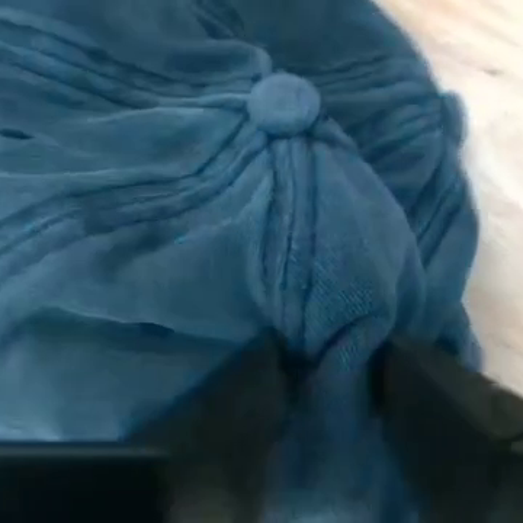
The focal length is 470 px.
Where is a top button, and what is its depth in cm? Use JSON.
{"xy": [284, 103], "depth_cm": 11.4}
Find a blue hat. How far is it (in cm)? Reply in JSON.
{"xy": [160, 180], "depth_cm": 11.5}
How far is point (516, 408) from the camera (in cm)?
6.6
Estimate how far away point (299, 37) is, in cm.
13.7
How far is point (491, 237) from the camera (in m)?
0.137
